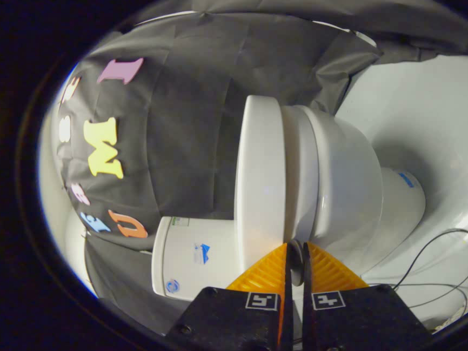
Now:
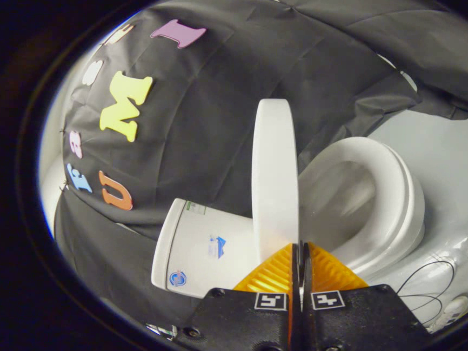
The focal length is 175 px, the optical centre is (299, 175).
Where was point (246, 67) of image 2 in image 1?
[192, 77]
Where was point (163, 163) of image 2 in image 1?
[156, 187]
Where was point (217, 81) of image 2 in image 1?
[171, 100]
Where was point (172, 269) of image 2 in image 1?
[166, 278]
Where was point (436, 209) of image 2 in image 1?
[434, 168]
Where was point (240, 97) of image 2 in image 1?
[197, 106]
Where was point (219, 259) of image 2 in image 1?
[204, 264]
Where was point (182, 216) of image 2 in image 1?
[169, 231]
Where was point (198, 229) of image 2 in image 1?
[184, 240]
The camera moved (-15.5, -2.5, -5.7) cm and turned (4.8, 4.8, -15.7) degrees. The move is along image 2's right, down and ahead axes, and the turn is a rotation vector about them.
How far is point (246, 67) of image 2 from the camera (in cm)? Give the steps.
In image 1: (192, 77)
Lens distortion: too large to triangulate
Depth by eye: about 66.4 cm
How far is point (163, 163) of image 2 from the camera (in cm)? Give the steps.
In image 1: (156, 187)
Lens distortion: too large to triangulate
Depth by eye: about 77.4 cm
